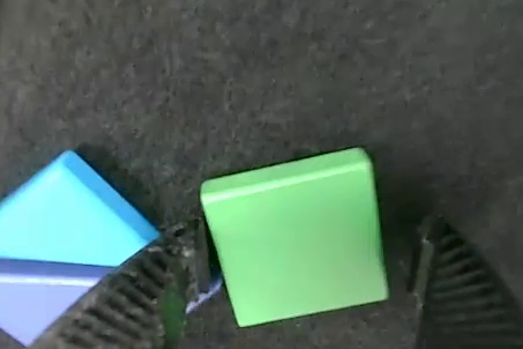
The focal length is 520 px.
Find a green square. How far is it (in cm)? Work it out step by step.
Pixel: (297, 236)
Edges: (217, 254), (378, 222)
Size in the image = sqrt((378 - 217)^2 + (254 - 222)^2) = 164 px
True size ≈ 3.5 cm
Distance = focal length * true size / size in the image = 520 * 3.5 / 164 = 11.1 cm
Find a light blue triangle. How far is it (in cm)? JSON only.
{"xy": [53, 209], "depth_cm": 10.9}
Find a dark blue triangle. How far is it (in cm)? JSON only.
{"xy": [12, 287], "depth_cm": 11.4}
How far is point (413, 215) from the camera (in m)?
0.122
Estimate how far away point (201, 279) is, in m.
0.118
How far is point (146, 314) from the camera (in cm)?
9.4
